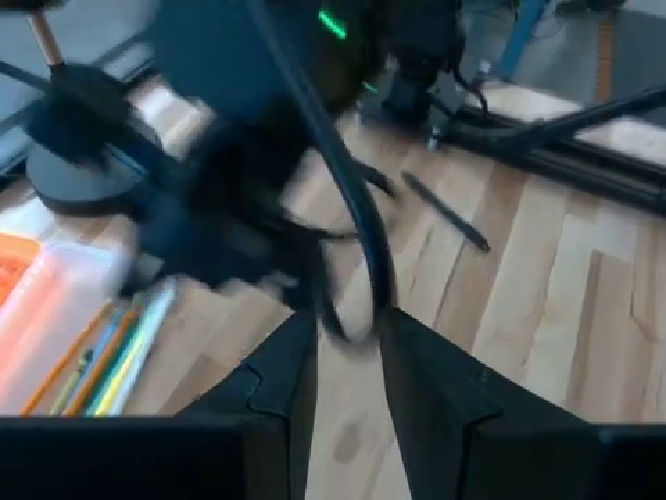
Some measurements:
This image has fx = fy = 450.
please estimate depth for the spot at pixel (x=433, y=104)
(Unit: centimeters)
Roughly 59.8 cm from the viewpoint.
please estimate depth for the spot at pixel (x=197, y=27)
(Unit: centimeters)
Roughly 14.7 cm from the viewpoint.
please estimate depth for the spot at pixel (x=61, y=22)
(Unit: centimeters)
Roughly 234.1 cm from the viewpoint.
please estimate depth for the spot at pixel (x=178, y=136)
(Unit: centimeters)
Roughly 58.3 cm from the viewpoint.
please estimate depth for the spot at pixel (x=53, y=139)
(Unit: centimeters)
Roughly 20.3 cm from the viewpoint.
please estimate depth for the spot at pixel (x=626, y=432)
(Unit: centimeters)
Roughly 3.5 cm from the viewpoint.
